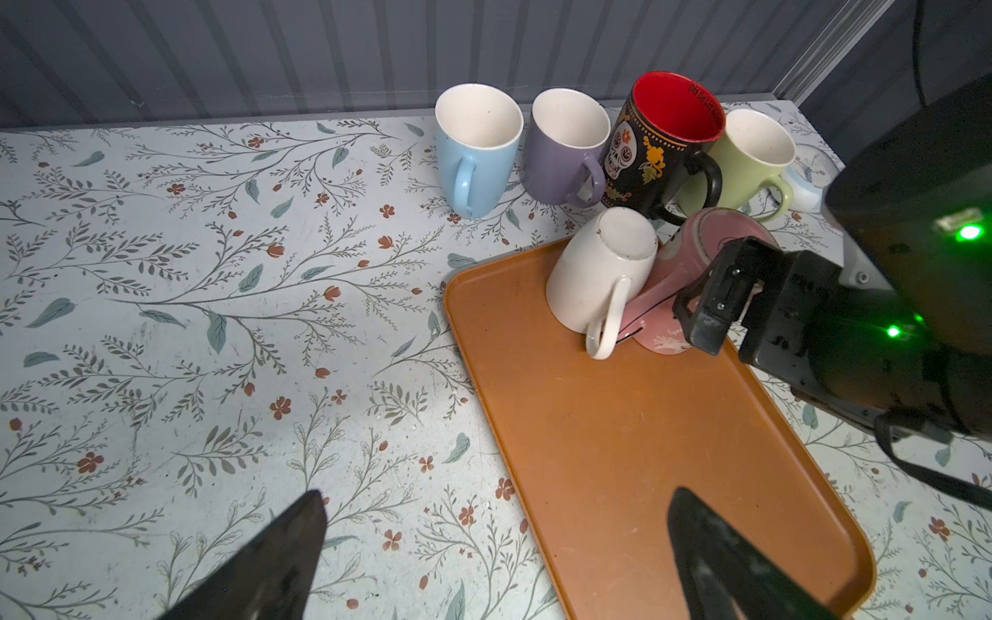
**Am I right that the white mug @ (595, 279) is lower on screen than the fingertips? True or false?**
false

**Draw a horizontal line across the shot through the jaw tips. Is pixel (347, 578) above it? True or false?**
false

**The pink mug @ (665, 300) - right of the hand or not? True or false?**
true

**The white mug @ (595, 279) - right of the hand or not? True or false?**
true

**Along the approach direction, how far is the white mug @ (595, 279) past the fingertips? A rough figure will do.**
~21 cm

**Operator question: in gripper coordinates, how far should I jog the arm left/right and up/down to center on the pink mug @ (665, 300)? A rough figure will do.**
right by 15 cm, down by 4 cm

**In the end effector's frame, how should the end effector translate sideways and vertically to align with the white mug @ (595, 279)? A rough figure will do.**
right by 9 cm, down by 2 cm

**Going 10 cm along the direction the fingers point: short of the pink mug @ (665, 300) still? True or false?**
true

